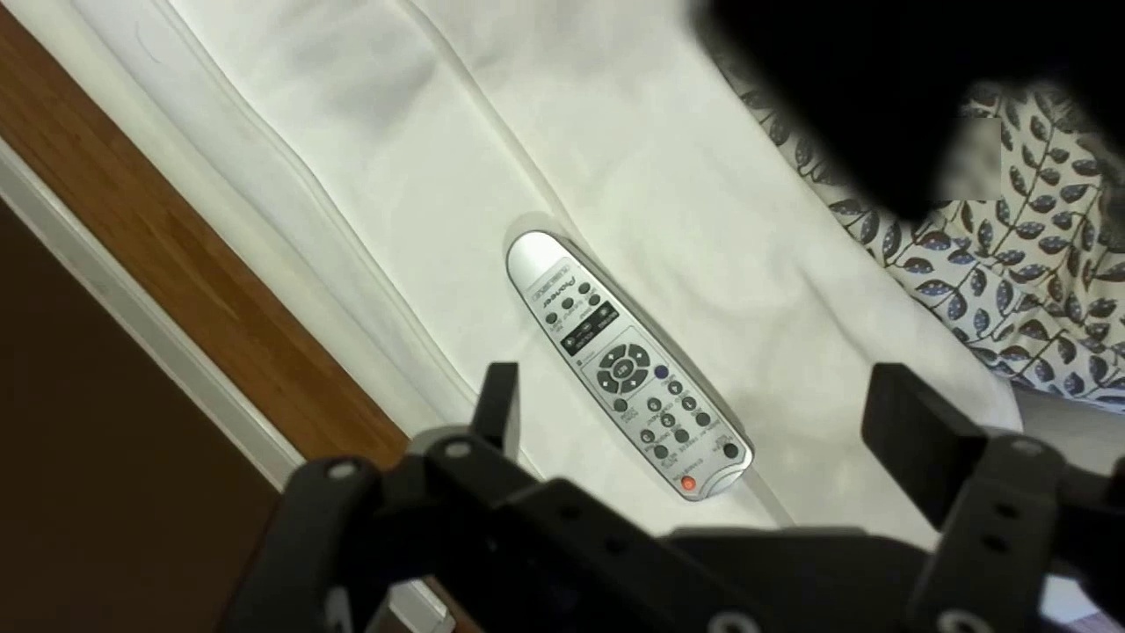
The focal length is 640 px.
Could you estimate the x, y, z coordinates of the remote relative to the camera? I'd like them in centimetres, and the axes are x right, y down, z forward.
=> (4.3, 3.6, 32.9)
